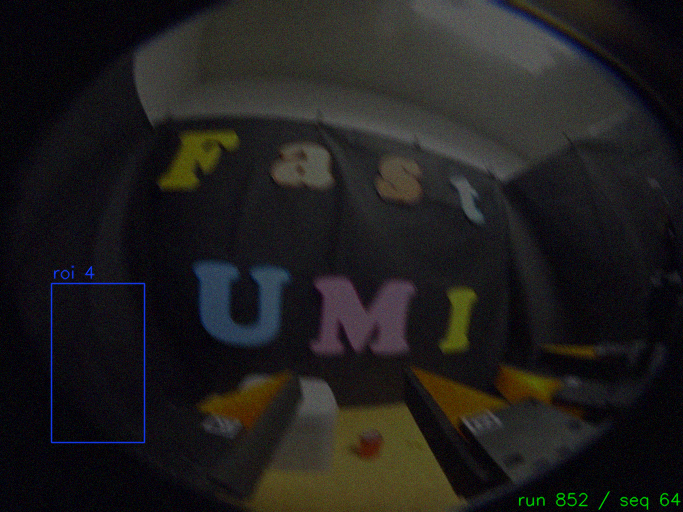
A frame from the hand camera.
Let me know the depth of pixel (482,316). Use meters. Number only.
0.827
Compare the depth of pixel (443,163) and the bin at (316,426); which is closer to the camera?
bin at (316,426)
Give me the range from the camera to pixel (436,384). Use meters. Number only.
0.112
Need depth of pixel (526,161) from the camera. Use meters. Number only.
1.861
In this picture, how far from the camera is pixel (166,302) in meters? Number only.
0.633
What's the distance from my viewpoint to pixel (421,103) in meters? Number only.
1.755
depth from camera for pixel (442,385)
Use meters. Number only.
0.108
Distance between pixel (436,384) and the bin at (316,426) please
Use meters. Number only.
0.352
